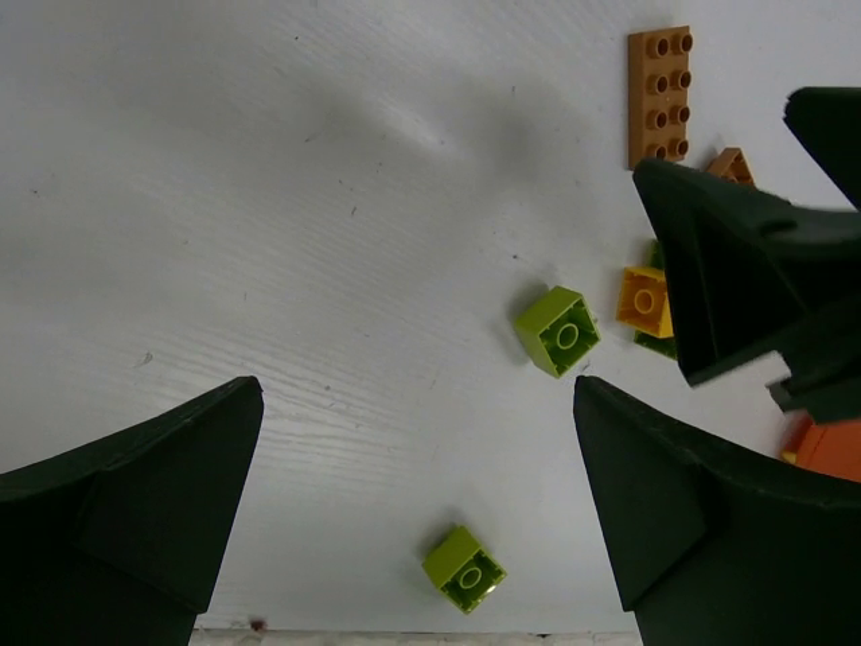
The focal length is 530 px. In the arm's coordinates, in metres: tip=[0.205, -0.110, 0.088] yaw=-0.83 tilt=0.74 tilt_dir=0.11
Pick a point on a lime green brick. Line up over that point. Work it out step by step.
Lime green brick: at (462, 568)
Where the gripper would land: (327, 317)
Error right in the image ≈ 0.059 m
Error up in the image ≈ -0.145 m
Image right, in the arm's axes = (cos(yaw), sin(yaw)) = (cos(-0.83), sin(-0.83)) = (0.675, -0.738)
Image up, in the arm's axes = (-sin(yaw), cos(yaw)) = (0.738, 0.675)
Move = error right · image right + error up · image up = 0.059 · (0.675, -0.738) + (-0.145) · (0.738, 0.675) = (-0.067, -0.141) m
Target = tip + move = (0.205, -0.110) + (-0.067, -0.141) = (0.138, -0.251) m
Length of the move = √((-0.067)² + (-0.141)²) = 0.156 m
Lined up before the move (within 0.02 m)? 0.156 ≥ 0.02, so no
